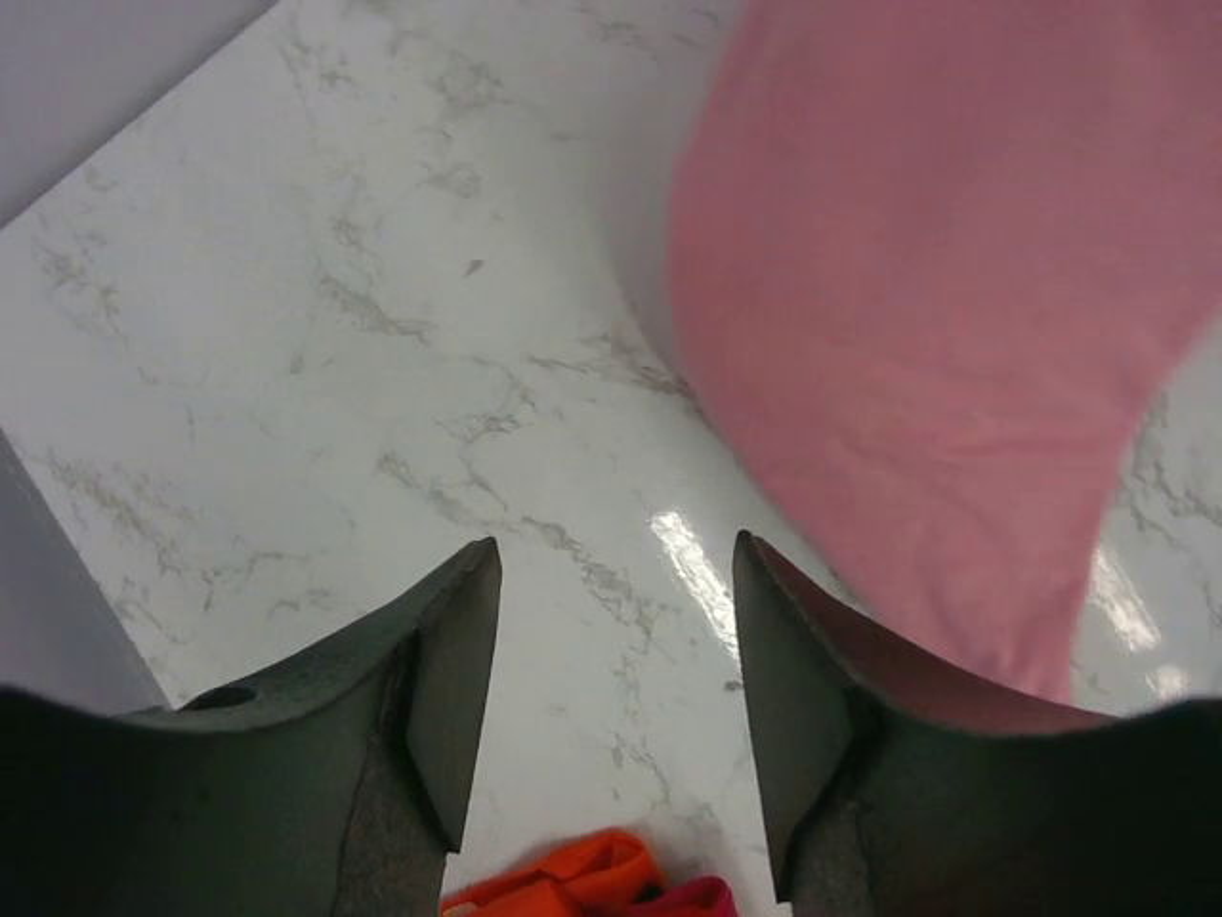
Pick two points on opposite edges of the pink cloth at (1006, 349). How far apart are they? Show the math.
Physical size ≈ 22.9 cm
Endpoints: (680, 349), (1186, 349)
Size in pixels = 1186 - 680 = 506 px
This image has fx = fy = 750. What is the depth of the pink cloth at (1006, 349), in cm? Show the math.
Distance from the camera = focal length * physical size / size in pixels = 750 * 22.9 / 506 = 33.9 cm
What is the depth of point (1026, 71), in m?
0.334
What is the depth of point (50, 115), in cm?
37.6
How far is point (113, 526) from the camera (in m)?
0.424
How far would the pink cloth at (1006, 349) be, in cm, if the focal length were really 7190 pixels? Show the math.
Distance from the camera = focal length * physical size / size in pixels = 7190 * 22.9 / 506 = 325.4 cm
